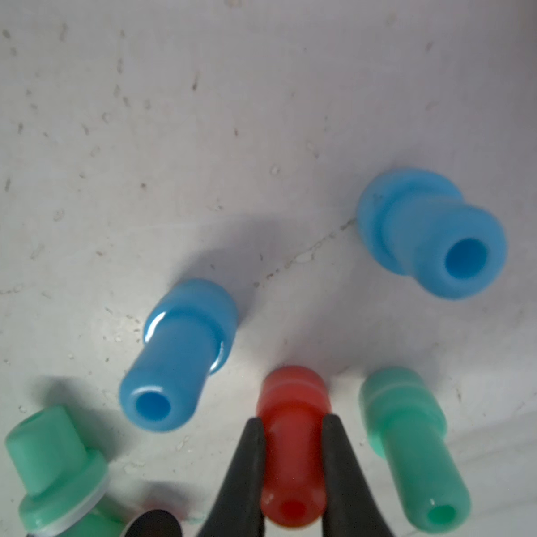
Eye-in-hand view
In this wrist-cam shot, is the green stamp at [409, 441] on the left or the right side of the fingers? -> Right
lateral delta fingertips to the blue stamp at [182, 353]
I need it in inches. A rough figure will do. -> Left: 1 inch
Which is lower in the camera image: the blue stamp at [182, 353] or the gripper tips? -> The gripper tips
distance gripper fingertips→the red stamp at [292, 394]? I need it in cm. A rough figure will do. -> Approx. 1 centimetre
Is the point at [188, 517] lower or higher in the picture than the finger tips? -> Lower
